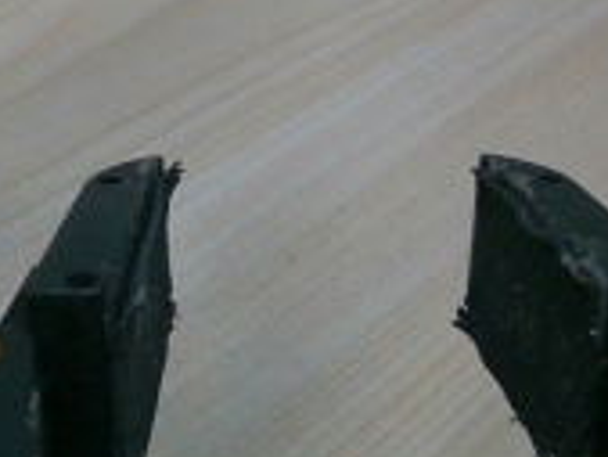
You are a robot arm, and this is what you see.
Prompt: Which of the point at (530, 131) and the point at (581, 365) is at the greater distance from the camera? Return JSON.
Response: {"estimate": "point at (530, 131)"}

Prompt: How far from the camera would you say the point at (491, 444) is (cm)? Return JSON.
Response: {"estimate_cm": 15.9}

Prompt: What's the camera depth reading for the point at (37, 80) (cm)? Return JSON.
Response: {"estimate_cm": 17.0}

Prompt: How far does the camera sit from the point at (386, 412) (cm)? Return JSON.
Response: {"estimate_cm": 15.7}

